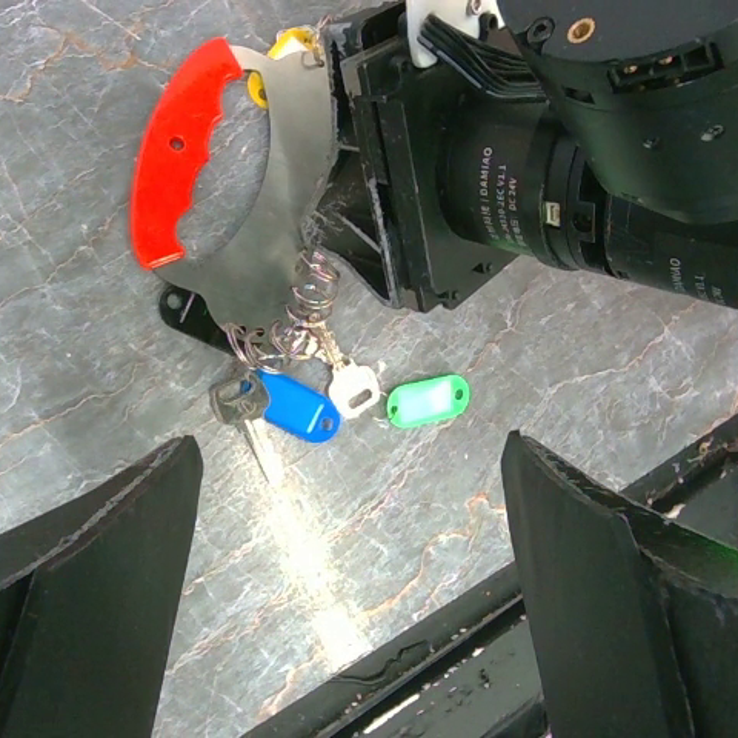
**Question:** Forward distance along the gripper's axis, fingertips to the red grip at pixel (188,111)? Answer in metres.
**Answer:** 0.202 metres more.

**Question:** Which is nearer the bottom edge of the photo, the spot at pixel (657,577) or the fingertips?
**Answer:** The spot at pixel (657,577) is closer to the bottom edge than the fingertips.

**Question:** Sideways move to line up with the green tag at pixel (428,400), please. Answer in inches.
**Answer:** Around 1.4 inches to the right.

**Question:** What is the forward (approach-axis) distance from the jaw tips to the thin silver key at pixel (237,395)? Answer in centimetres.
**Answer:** Roughly 10.3 centimetres ahead of the tips.

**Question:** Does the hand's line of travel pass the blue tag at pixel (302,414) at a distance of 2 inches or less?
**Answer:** No

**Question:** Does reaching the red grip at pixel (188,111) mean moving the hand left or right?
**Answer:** It's left for the red grip at pixel (188,111).

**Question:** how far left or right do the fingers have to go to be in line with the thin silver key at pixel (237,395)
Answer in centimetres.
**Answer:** That's 5.3 centimetres to the left.

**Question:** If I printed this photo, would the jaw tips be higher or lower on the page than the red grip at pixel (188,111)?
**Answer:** The jaw tips are lower in the photo.

